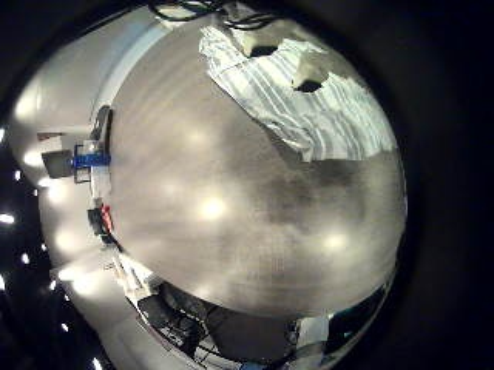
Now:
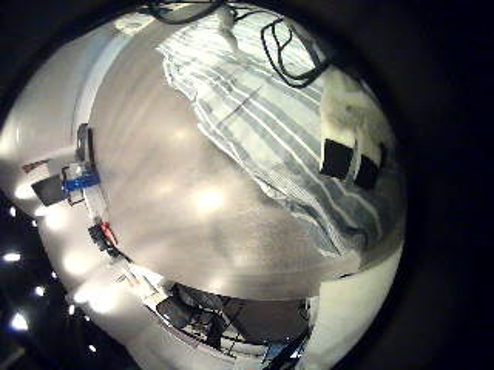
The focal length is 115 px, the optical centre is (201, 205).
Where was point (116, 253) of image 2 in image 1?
[110, 240]
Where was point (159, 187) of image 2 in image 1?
[171, 178]
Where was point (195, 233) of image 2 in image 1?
[198, 233]
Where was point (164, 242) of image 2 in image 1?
[161, 238]
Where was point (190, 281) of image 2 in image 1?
[180, 284]
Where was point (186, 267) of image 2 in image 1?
[179, 268]
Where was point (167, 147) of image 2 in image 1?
[188, 138]
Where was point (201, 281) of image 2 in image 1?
[192, 286]
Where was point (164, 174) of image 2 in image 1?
[179, 165]
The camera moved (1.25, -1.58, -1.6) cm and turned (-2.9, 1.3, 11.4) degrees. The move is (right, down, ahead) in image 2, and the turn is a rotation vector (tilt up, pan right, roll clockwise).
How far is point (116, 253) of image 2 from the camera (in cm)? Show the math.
Match in image 1: (110, 240)
Lens distortion: too large to triangulate
Depth by eye ≈ 378.6 cm
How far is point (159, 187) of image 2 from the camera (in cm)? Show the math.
Match in image 1: (171, 178)
Lens distortion: small
With the camera's turn undone = (171, 178) rotated by (2.9, -1.3, -11.4) degrees = (162, 179)
Shift in y = 179 - 187 = -8 px, too small to triangulate
Depth by eye ≈ 25.8 cm
